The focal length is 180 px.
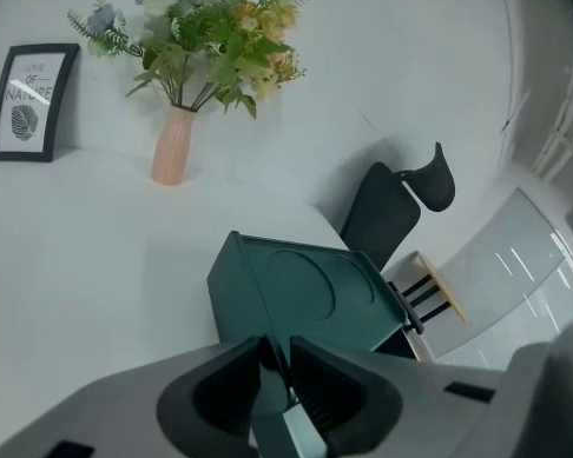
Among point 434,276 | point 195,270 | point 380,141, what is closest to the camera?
point 195,270

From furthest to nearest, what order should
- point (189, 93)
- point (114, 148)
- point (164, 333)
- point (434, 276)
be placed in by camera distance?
1. point (434, 276)
2. point (114, 148)
3. point (189, 93)
4. point (164, 333)

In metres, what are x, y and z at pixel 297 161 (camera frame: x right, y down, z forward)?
(0.031, -0.180, 0.471)

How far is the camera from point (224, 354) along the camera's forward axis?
0.238 feet

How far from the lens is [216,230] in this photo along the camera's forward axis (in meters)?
0.263

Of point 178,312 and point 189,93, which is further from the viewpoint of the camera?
point 189,93

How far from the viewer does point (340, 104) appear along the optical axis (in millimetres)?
397

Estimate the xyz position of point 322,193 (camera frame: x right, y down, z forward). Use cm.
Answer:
(12.0, -11.8, 59.5)

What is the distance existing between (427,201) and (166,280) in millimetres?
879

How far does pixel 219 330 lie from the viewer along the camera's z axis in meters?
0.145

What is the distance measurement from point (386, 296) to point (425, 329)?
2.744 meters

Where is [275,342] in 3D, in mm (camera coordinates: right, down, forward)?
(-6, 75, 104)

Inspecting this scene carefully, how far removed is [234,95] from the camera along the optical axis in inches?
8.34

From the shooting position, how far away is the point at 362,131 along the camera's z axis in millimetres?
477

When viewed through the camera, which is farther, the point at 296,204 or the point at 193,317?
the point at 296,204

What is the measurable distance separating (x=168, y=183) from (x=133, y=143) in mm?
126

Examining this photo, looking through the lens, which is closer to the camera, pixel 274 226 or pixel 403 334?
pixel 403 334

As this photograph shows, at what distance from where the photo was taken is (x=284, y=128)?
39.3 centimetres

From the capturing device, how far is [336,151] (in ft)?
1.625

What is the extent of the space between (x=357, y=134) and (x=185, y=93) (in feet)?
1.458

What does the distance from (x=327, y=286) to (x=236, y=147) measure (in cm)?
34.8

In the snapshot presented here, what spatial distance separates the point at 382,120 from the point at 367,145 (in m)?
0.088

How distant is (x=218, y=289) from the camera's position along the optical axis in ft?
0.514
